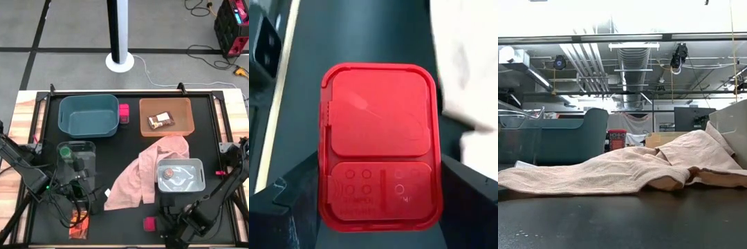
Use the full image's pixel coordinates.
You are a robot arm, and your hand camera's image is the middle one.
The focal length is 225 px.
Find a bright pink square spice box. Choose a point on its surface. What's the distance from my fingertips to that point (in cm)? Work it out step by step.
Where the fingertips would meet: at (381, 160), depth ≈ 10.9 cm
Bright pink square spice box: at (377, 138), depth ≈ 8.5 cm
Forward = object depth − fingertip depth = 8.5 − 10.9 = -2.4 cm
Right of the fingertips ≈ -0.4 cm
Down from the fingertips ≈ -1.2 cm
Distance = √(forward² + right² + down²) = √((-2.4)² + (-0.4)² + (-1.2)²) = 2.7 cm
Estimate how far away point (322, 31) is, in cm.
22.8
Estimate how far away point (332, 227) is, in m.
0.080
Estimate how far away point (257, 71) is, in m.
0.170
